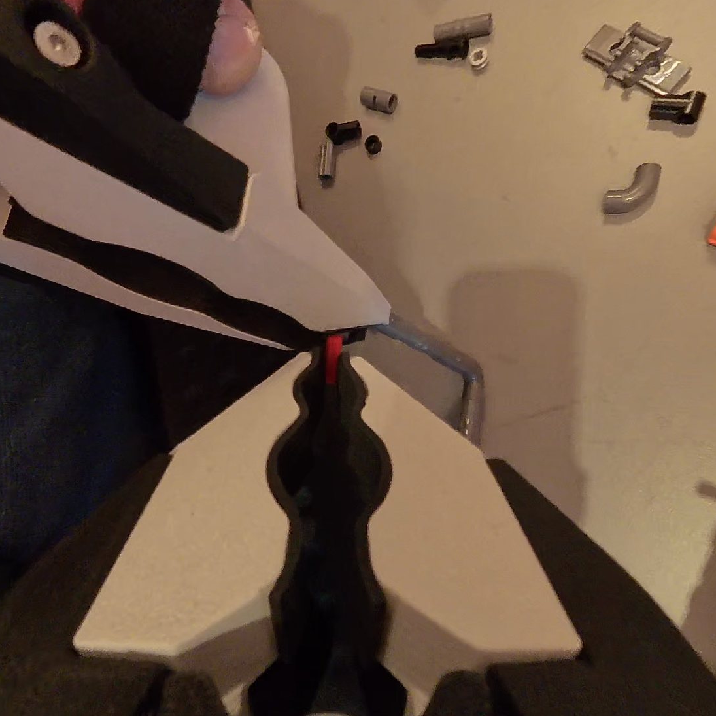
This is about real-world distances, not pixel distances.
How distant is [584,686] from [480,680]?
0.47 inches

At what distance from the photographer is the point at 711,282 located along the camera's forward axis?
0.190m

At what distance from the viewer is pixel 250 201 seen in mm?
103

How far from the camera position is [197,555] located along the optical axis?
2.81 inches

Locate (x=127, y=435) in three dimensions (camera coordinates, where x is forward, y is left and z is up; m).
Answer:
(0.261, 0.119, -0.041)

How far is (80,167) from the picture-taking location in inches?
3.36

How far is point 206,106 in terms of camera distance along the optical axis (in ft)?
0.376

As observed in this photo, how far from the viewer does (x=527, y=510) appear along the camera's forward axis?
0.272 feet

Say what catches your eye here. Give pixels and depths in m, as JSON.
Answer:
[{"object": "worktop", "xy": [586, 319], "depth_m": 0.205}]

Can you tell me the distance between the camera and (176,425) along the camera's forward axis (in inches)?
10.22

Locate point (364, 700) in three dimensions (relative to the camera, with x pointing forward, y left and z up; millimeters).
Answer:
(196, -2, -136)

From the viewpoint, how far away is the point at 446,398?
223 mm
